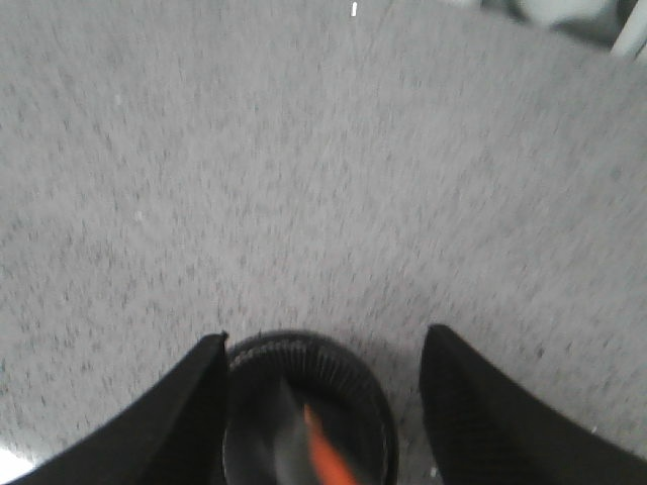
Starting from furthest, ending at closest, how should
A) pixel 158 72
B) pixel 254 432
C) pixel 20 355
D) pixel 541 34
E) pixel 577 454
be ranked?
pixel 541 34, pixel 158 72, pixel 20 355, pixel 254 432, pixel 577 454

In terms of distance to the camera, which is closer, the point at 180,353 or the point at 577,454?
the point at 577,454

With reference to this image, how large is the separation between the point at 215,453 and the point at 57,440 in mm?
234

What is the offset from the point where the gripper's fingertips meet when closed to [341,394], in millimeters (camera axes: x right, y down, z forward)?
(6, 42, 108)

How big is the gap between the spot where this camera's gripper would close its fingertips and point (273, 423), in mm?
127

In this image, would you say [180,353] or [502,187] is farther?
[502,187]

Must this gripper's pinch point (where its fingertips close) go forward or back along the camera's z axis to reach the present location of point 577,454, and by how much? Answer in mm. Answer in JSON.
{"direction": "back", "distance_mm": 52}

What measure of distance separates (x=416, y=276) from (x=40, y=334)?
0.778 ft

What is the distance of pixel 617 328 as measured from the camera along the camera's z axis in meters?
0.32

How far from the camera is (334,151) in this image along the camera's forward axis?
0.37 metres

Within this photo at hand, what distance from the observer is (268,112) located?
38.0cm

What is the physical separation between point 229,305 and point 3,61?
270 mm

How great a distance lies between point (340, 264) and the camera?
33.3 cm

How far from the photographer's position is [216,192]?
13.77 inches

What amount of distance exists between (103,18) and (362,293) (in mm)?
310

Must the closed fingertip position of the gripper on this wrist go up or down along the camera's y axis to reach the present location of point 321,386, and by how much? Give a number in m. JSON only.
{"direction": "down", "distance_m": 0.040}

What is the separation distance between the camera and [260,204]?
1.140ft

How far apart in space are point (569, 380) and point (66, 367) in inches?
12.02

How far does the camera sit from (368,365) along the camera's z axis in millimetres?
307

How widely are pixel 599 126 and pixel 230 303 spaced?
1.028 feet

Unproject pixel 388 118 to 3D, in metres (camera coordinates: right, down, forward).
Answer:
(0.048, -0.088, 0.385)

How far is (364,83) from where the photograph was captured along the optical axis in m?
0.40

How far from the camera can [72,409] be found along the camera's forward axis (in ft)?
0.94

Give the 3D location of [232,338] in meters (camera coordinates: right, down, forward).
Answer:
(-0.059, 0.066, 0.308)

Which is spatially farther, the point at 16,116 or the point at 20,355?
the point at 16,116

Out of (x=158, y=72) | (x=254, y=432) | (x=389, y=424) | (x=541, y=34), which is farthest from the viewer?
(x=541, y=34)

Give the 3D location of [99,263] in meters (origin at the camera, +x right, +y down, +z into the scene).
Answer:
(-0.148, 0.020, 0.324)
